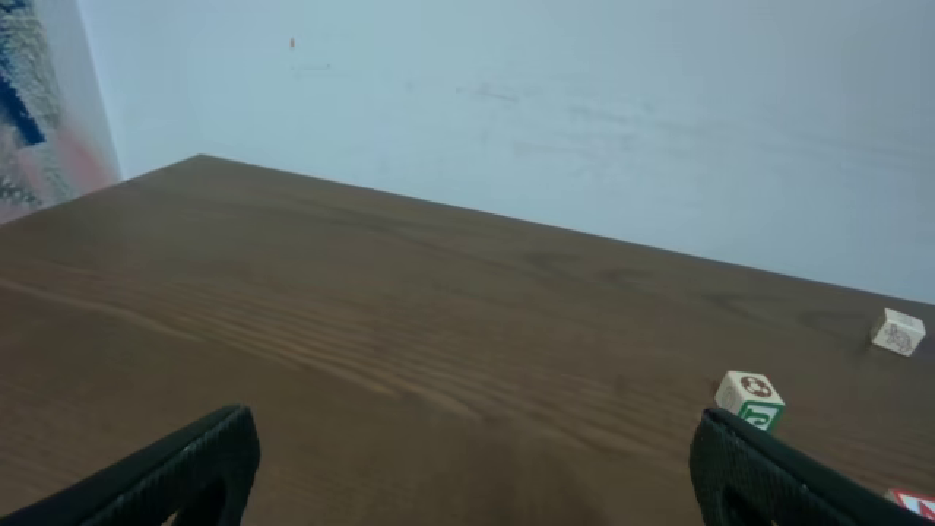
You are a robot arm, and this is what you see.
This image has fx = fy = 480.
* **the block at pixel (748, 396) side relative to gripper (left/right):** right
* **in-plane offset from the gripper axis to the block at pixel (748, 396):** right 0.19m, down 0.16m
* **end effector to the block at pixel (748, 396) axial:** 0.18m
